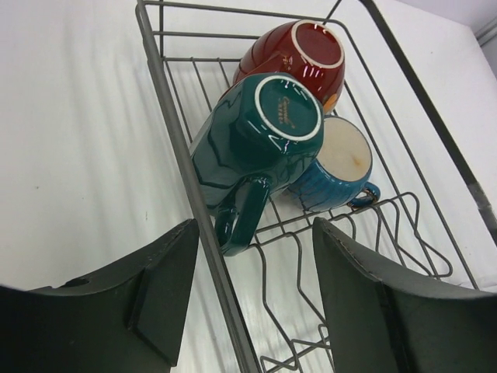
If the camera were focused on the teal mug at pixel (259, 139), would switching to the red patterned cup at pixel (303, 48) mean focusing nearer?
no

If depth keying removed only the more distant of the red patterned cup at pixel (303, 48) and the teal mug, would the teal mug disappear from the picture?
no

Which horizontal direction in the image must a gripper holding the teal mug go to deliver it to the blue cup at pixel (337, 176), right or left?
right

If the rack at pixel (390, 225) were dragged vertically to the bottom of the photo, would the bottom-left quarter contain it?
no

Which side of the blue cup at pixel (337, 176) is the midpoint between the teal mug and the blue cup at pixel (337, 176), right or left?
left

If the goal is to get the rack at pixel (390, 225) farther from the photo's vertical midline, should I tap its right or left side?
left

